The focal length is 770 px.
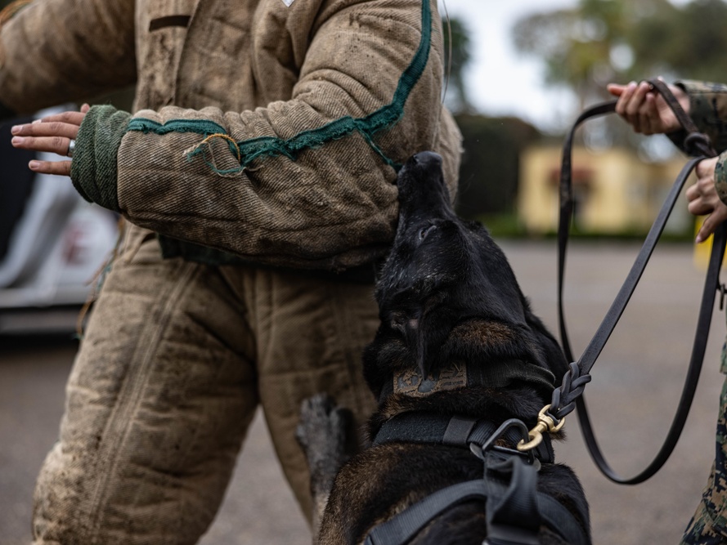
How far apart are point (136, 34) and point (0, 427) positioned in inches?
146

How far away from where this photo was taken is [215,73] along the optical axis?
2.08 m

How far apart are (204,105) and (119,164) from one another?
46cm

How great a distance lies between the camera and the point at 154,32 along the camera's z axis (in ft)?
6.91

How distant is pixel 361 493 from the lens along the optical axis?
1825mm

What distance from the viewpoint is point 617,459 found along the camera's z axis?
4.72 m

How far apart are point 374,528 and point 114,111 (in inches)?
43.8

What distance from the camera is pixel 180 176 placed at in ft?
5.57

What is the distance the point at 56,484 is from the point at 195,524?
0.43m

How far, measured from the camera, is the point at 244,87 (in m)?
2.08

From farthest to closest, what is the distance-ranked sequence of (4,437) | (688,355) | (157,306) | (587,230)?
(587,230) > (688,355) > (4,437) > (157,306)

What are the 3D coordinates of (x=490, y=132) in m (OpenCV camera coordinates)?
(5.56, -6.14, 33.87)

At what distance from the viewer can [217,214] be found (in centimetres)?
175

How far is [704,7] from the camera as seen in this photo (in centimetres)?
4078

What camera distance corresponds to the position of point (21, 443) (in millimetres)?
4834

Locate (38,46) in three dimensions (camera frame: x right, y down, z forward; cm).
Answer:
(-104, -72, 246)

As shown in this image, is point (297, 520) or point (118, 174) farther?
point (297, 520)

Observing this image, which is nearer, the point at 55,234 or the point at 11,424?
the point at 11,424

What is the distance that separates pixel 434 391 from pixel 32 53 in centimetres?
170

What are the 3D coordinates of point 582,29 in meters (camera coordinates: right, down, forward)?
(13.53, -14.99, 47.70)

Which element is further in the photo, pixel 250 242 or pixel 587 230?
pixel 587 230

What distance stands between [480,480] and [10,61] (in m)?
2.00

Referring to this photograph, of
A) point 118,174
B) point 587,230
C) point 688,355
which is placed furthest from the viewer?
point 587,230
